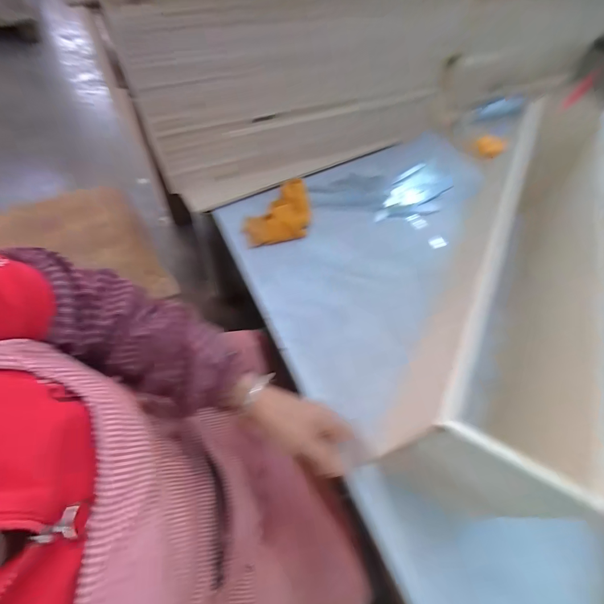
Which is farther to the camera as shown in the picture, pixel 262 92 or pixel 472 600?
pixel 262 92

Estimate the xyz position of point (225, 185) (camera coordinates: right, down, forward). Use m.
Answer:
(-0.148, -0.227, 0.629)

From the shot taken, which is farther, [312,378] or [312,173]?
[312,173]

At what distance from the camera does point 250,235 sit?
600 millimetres

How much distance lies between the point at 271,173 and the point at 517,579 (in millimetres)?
736

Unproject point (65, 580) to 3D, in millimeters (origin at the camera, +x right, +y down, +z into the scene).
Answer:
(-122, 144, 170)

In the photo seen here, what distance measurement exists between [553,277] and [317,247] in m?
0.411

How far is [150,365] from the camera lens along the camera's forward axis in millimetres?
330

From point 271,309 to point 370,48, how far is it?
53.9 centimetres

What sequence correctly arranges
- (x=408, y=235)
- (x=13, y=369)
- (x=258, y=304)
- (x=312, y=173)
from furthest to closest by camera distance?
1. (x=312, y=173)
2. (x=408, y=235)
3. (x=258, y=304)
4. (x=13, y=369)

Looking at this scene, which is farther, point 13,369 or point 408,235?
point 408,235

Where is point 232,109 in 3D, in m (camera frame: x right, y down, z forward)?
(-0.121, -0.337, 0.564)

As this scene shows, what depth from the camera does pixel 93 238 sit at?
921 mm

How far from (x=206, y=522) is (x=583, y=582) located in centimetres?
40.2

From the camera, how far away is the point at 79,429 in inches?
8.10

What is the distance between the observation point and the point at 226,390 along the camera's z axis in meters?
0.325

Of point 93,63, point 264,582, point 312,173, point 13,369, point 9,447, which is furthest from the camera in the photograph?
point 93,63

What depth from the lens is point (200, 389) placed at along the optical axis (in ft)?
1.061

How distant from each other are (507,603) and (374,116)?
2.649ft

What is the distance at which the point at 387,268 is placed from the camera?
581 mm

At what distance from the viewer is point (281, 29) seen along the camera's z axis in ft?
1.639

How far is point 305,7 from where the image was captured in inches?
19.93

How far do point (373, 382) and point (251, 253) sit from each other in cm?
29.5
